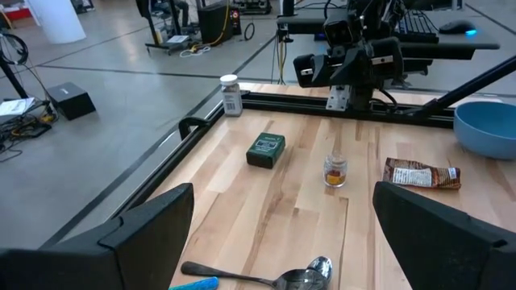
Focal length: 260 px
The small jar and the green box differ in depth, and the closer of them is the small jar.
The white bottle at (231, 95) lies at a distance from the small jar at (336, 170) of about 361 millimetres.
The nearer to the camera, of the snack packet and the white bottle, is the snack packet.
The green box is roughly 62 millimetres across.
